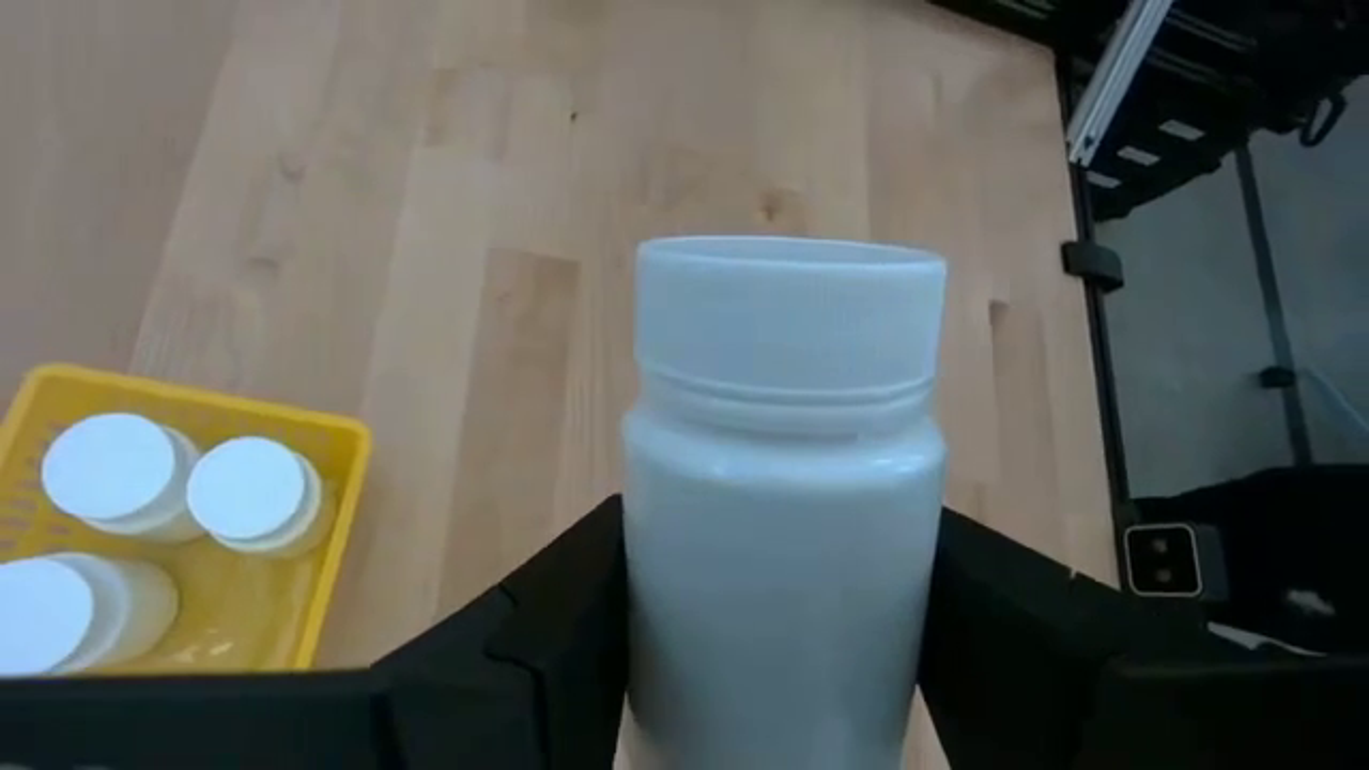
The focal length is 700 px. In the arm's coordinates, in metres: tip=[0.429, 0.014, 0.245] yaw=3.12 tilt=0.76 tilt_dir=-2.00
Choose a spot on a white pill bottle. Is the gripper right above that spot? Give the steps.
White pill bottle: at (786, 503)
Where the gripper would land: (754, 513)
Gap right in the image ≈ -0.013 m (measured parallel to the ground, though from here the point appears right of the landing spot)
Gap up in the image ≈ -0.005 m
Image right, in the arm's axes = (cos(yaw), sin(yaw)) = (cos(3.12), sin(3.12)) = (-1.000, 0.022)
Image up, in the arm's axes = (-sin(yaw), cos(yaw)) = (-0.022, -1.000)
Move = gap right × image right + gap up × image up = -0.013 × (-1.000, 0.022) + (-0.005) × (-0.022, -1.000) = (0.013, 0.005) m
Target = tip + move = (0.429, 0.014) + (0.013, 0.005) = (0.442, 0.019) m
Distance to move = √(0.013² + 0.005²) = 0.014 m
Lined up (within 0.02 m)? 0.014 < 0.02, so yes
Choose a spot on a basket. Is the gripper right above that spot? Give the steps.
Basket: at (174, 537)
Where the gripper would land: (754, 513)
Gap right in the image ≈ -0.143 m
Gap up in the image ≈ 0.017 m (measured parallel to the ground, though from here the point appears below the landing spot)
Image right, in the arm's axes = (cos(yaw), sin(yaw)) = (cos(3.12), sin(3.12)) = (-1.000, 0.022)
Image up, in the arm's axes = (-sin(yaw), cos(yaw)) = (-0.022, -1.000)
Move = gap right × image right + gap up × image up = -0.143 × (-1.000, 0.022) + 0.017 × (-0.022, -1.000) = (0.143, -0.020) m
Target = tip + move = (0.429, 0.014) + (0.143, -0.020) = (0.572, -0.006) m
Distance to move = √(0.143² + (-0.020)²) = 0.144 m
Lined up (within 0.02 m)? 0.144 ≥ 0.02, so no
